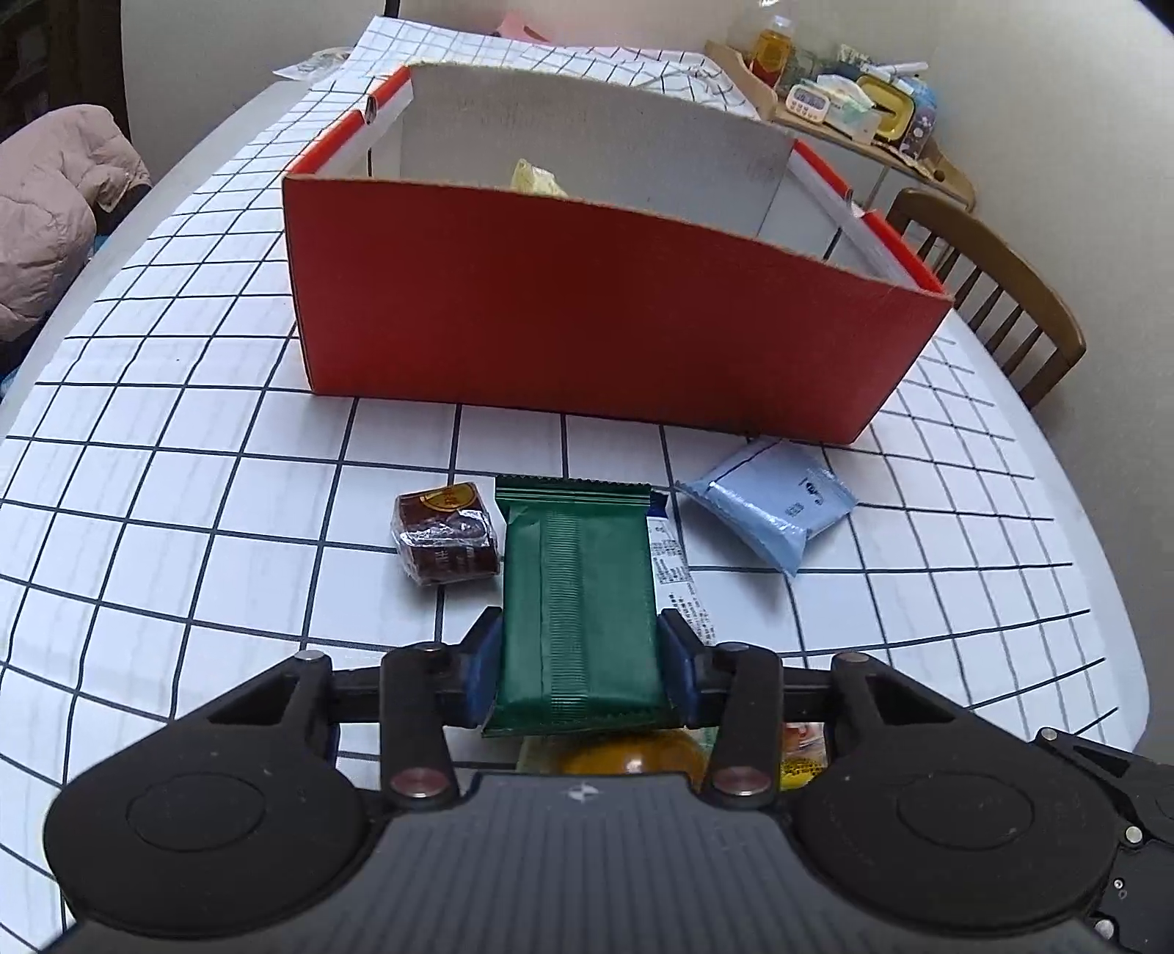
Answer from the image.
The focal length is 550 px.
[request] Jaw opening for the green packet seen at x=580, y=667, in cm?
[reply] 4.1 centimeters
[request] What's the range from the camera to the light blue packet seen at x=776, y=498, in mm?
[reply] 217 millimeters
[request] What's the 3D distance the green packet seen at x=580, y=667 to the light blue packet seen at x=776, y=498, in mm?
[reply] 123 millimeters
